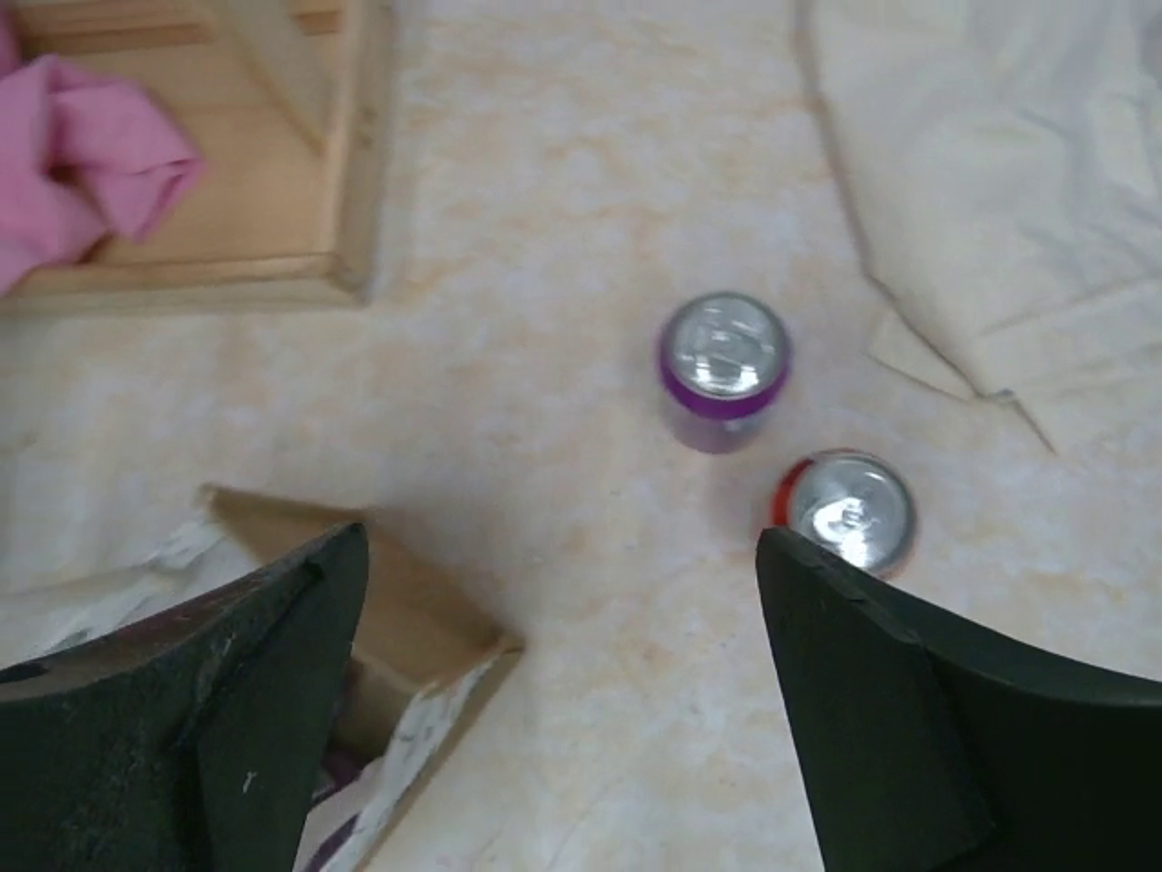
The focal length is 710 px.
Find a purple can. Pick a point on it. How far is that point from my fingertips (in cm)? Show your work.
Where the fingertips would meet: pixel (563, 538), depth ~ 14.9 cm
Purple can: pixel (723, 349), depth ~ 33.1 cm
Forward = object depth - fingertip depth = 33.1 - 14.9 = 18.2 cm
Right of the fingertips ~ 7.0 cm
Down from the fingertips ~ -6.3 cm
Straight-line distance = sqrt(forward**2 + right**2 + down**2) = sqrt(18.2**2 + 7.0**2 + (-6.3)**2) = 20.5 cm
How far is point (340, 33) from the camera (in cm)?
47.0
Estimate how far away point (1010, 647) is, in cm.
8.4
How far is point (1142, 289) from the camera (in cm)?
38.5
